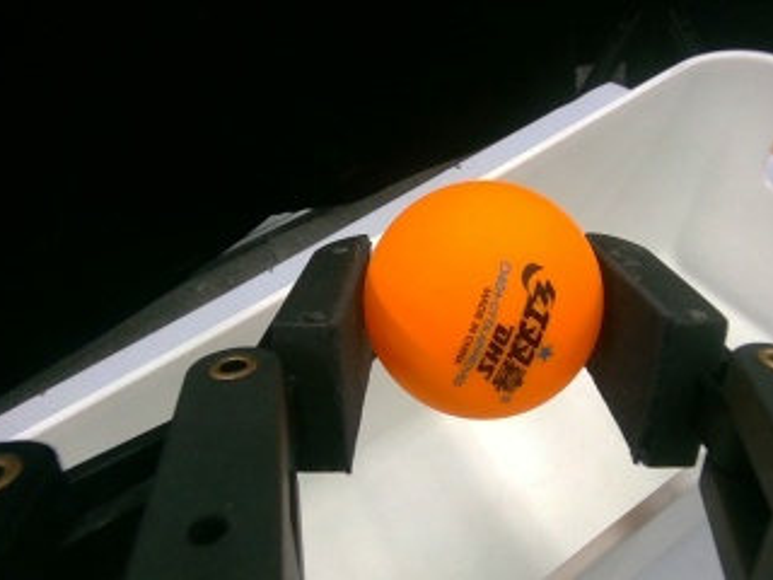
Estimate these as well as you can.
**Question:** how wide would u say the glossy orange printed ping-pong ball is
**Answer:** 4.1 centimeters.

